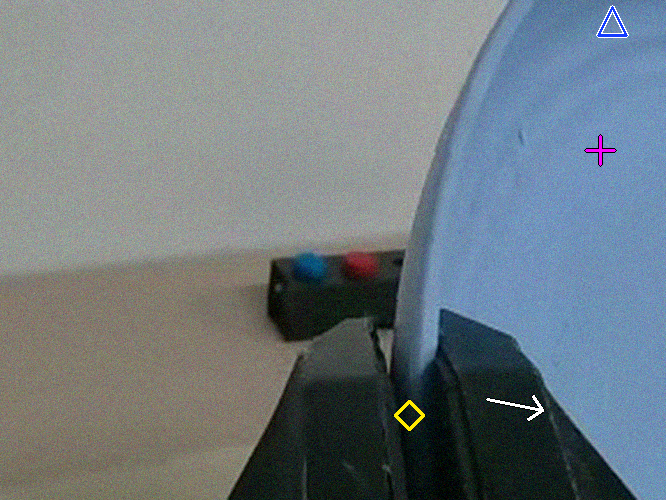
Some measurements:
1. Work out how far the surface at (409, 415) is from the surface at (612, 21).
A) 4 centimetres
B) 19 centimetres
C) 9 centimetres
C
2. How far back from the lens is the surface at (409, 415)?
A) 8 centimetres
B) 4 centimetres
A
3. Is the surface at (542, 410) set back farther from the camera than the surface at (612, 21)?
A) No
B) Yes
A
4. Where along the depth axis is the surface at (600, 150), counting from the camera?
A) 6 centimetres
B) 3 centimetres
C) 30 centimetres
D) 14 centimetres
D
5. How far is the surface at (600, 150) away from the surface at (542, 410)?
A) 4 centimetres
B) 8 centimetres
B
